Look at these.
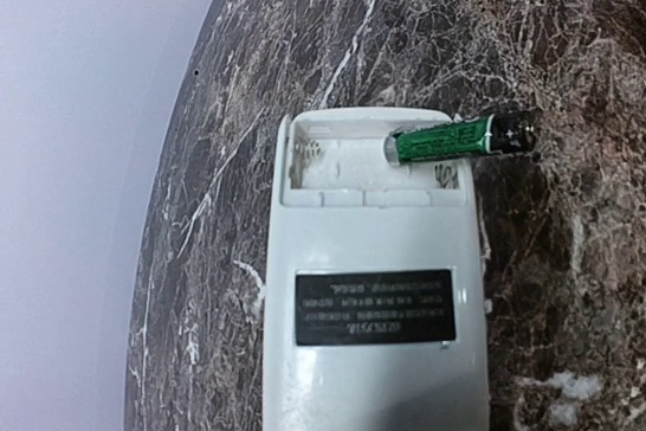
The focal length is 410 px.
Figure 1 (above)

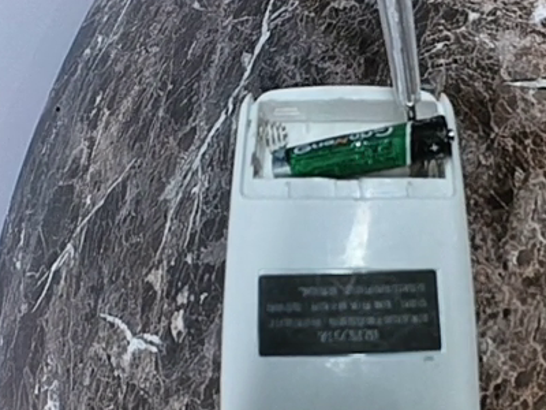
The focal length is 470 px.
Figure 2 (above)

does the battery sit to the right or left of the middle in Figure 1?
Right.
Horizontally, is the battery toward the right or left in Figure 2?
Right.
